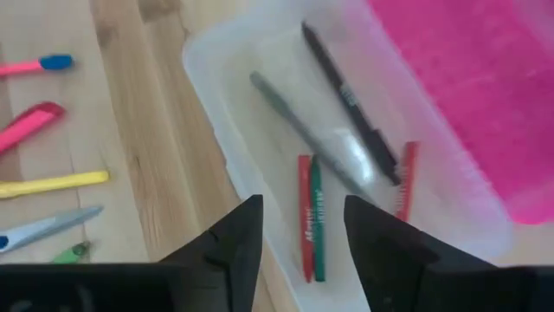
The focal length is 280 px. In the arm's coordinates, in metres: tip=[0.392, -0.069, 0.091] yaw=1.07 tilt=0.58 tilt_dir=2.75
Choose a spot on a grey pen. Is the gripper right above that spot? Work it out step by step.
Grey pen: at (298, 126)
Going straight down, the gripper lands at: (302, 213)
Offset right in the image ~ -0.002 m
Offset up in the image ~ 0.068 m
Image right, in the arm's axes = (cos(yaw), sin(yaw)) = (cos(1.07), sin(1.07)) = (0.480, 0.877)
Image up, in the arm's axes = (-sin(yaw), cos(yaw)) = (-0.877, 0.480)
Move = offset right * image right + offset up * image up = -0.002 * (0.480, 0.877) + 0.068 * (-0.877, 0.480) = (-0.061, 0.031) m
Target = tip + move = (0.392, -0.069) + (-0.061, 0.031) = (0.331, -0.038) m
Distance to move = sqrt((-0.061)**2 + 0.031**2) = 0.068 m
Lined up (within 0.02 m)? 0.068 >= 0.02, so no
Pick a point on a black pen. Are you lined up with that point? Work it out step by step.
Black pen: at (347, 95)
Going straight down, the gripper lands at: (302, 213)
Offset right in the image ~ 0.036 m
Offset up in the image ~ 0.087 m
Image right, in the arm's axes = (cos(yaw), sin(yaw)) = (cos(1.07), sin(1.07)) = (0.480, 0.877)
Image up, in the arm's axes = (-sin(yaw), cos(yaw)) = (-0.877, 0.480)
Move = offset right * image right + offset up * image up = 0.036 * (0.480, 0.877) + 0.087 * (-0.877, 0.480) = (-0.059, 0.073) m
Target = tip + move = (0.392, -0.069) + (-0.059, 0.073) = (0.333, 0.004) m
Distance to move = sqrt((-0.059)**2 + 0.073**2) = 0.094 m
Lined up (within 0.02 m)? 0.094 >= 0.02, so no
